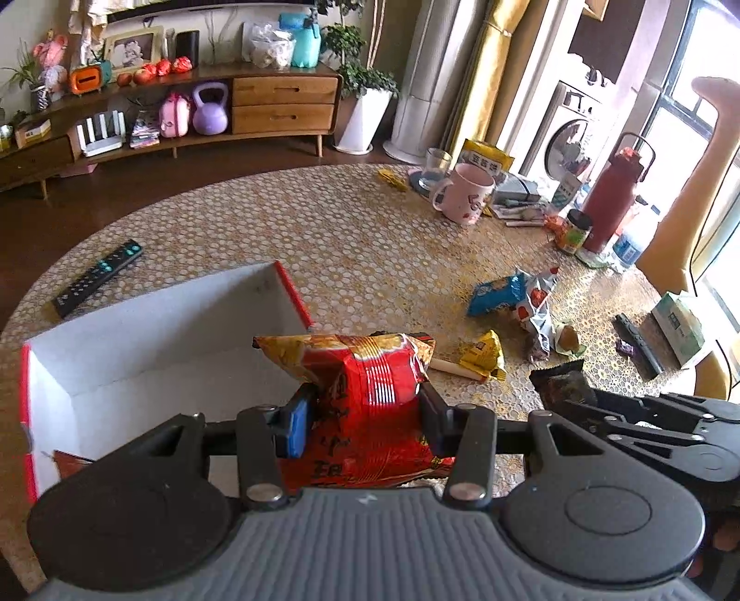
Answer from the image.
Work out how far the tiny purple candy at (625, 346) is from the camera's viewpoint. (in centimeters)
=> 49.8 centimeters or so.
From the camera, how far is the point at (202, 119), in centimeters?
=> It's roughly 133.8 centimeters from the lens.
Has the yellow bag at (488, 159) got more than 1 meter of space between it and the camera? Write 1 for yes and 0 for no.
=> 0
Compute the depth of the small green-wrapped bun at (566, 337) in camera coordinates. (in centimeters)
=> Its depth is about 46.4 centimeters.
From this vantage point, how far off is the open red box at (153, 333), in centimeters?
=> Approximately 30.3 centimeters.
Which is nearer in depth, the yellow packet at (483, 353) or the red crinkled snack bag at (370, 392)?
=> I'd say the red crinkled snack bag.
